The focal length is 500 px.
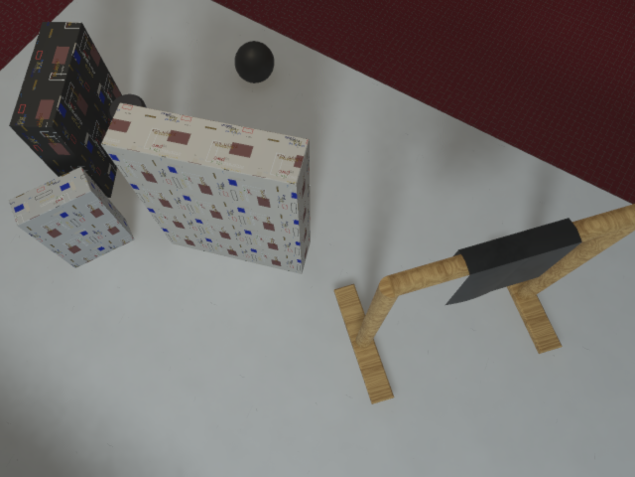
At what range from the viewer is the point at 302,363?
2.247 feet

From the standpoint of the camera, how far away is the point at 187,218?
0.63m

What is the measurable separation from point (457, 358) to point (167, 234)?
43.7 centimetres

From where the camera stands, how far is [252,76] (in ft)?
2.68

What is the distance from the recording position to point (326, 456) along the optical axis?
0.64m

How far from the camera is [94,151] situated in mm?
711

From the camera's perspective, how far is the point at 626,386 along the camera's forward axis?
68.1cm

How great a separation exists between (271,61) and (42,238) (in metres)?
0.45

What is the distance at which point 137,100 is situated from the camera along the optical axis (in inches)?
26.88

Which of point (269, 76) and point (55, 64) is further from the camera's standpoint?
point (269, 76)

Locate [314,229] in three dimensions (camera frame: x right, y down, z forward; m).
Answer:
(-0.006, -0.014, 0.759)

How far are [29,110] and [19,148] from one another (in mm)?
250

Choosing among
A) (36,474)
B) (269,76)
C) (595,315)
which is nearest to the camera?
(36,474)

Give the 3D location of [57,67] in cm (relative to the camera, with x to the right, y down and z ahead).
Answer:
(-33.8, -22.2, 62.7)

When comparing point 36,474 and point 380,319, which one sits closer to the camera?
point 380,319

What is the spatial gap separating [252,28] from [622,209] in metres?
0.68

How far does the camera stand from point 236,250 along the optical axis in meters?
0.70
